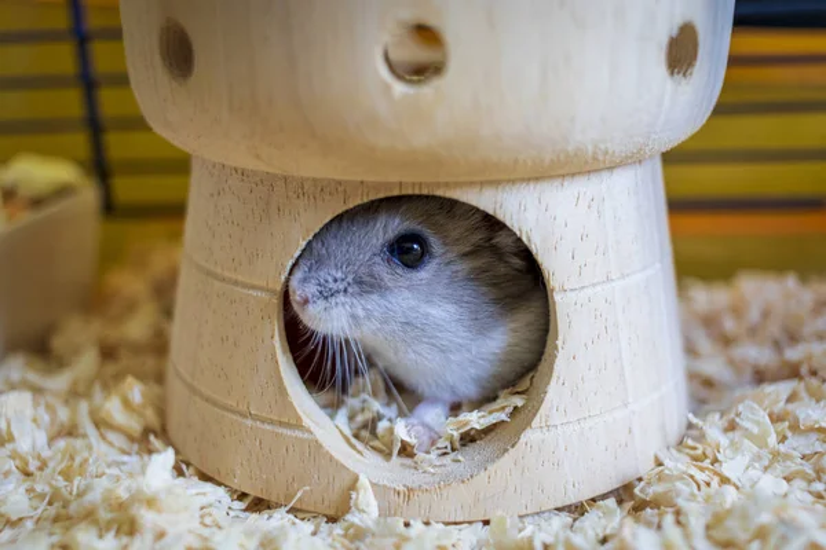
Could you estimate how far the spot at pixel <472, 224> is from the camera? 21.6 centimetres.
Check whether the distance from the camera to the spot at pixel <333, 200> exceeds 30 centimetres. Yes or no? No.
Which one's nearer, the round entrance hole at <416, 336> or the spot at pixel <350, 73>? The spot at pixel <350, 73>.
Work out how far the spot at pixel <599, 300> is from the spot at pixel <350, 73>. 5.1 centimetres.
